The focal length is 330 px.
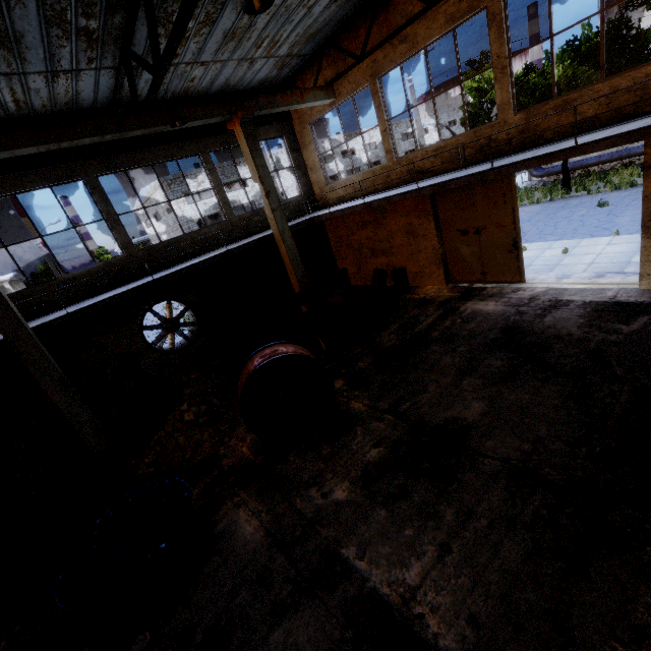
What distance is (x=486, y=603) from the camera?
376 centimetres

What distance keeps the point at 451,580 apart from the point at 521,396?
3.76 metres

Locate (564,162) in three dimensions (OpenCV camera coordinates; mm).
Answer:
(15733, -10768, 21469)

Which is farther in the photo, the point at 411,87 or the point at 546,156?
the point at 411,87

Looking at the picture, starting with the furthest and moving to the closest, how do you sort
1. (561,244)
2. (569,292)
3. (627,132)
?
(561,244), (569,292), (627,132)

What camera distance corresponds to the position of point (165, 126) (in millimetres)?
9234

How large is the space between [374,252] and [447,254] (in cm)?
344

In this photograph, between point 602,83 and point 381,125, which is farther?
point 381,125

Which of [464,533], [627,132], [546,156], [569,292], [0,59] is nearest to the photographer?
[464,533]

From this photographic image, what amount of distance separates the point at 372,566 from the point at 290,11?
13.3 metres

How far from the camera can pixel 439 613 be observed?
3.81 metres

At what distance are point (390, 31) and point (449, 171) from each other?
179 inches

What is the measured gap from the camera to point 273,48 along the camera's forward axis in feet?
36.0

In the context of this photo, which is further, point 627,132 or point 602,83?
point 602,83

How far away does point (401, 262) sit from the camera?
14023mm

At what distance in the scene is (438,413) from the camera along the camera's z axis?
265 inches

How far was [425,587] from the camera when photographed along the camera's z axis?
4.09m

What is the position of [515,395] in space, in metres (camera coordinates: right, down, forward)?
(3.80, 1.39, 6.51)

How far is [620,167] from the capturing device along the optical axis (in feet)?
71.3

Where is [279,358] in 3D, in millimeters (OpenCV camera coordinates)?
(-955, 682, 6715)

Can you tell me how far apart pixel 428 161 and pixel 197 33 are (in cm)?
765

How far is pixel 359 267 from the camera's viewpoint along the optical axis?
16125 mm

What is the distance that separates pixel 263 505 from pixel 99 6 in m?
10.6
